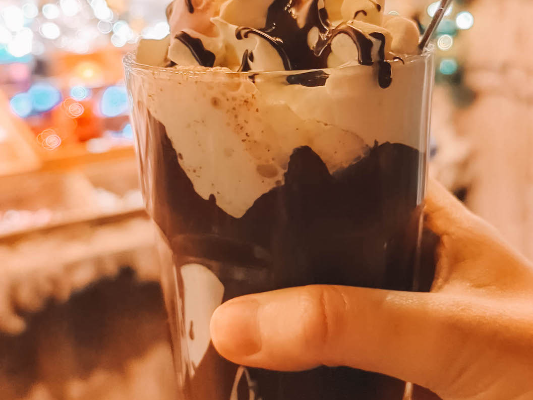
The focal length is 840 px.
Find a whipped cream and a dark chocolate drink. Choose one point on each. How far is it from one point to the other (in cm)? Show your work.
Whipped cream: at (265, 99), depth ≈ 22.8 cm
Dark chocolate drink: at (281, 201), depth ≈ 23.6 cm
Gap across the image ≈ 2.8 cm
Depth gap = 23.6 - 22.8 = 0.8 cm
Distance = sqrt(gap across the image^2 + depth gap^2) = sqrt(2.8^2 + 0.8^2) = 2.9 cm
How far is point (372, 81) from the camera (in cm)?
23.1
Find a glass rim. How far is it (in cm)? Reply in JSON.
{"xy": [246, 74], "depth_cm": 22.4}
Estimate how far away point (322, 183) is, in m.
0.23
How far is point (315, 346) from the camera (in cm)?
24.1
